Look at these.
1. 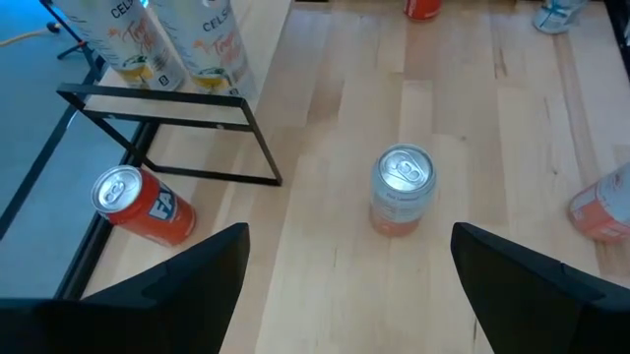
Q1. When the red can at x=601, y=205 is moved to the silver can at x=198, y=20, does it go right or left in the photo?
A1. left

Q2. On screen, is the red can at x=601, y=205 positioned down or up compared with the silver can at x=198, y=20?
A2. down

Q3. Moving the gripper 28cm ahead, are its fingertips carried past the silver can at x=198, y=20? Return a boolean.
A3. true

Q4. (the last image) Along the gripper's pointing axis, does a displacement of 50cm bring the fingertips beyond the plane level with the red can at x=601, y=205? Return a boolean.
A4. true

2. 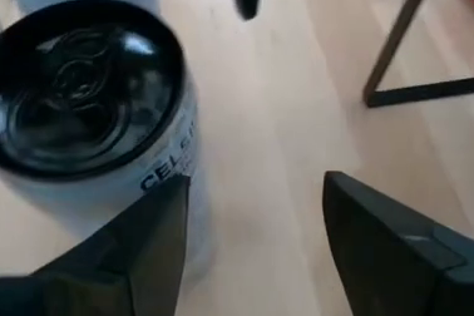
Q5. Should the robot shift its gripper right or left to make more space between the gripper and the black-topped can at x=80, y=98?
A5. right

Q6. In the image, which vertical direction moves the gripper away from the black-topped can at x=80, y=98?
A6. down

